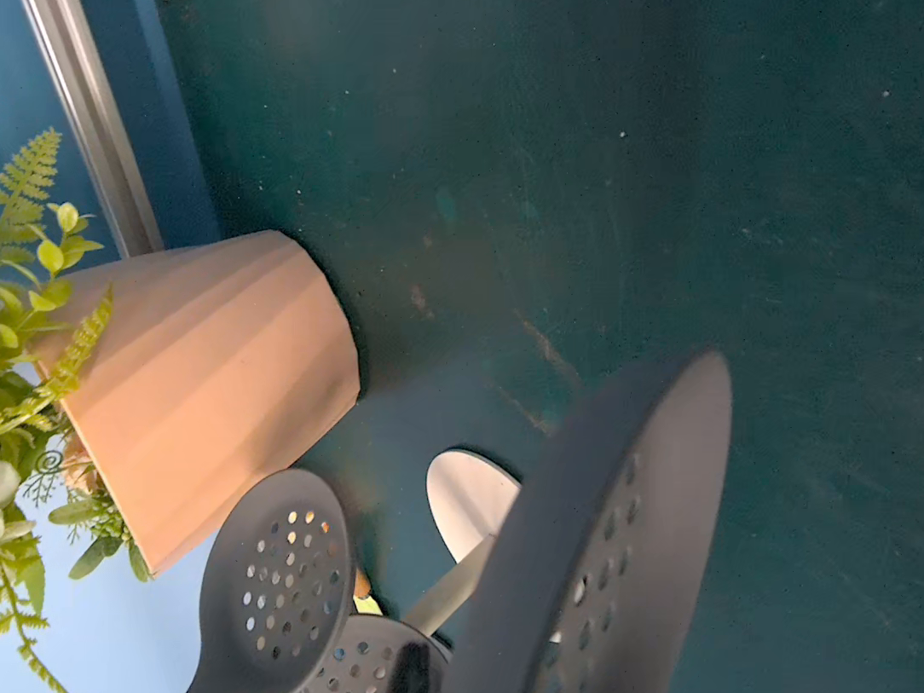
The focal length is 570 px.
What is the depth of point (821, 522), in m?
0.213
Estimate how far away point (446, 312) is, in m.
0.330
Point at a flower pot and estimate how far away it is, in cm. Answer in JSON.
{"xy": [220, 377], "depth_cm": 35.6}
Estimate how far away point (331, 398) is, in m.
0.426
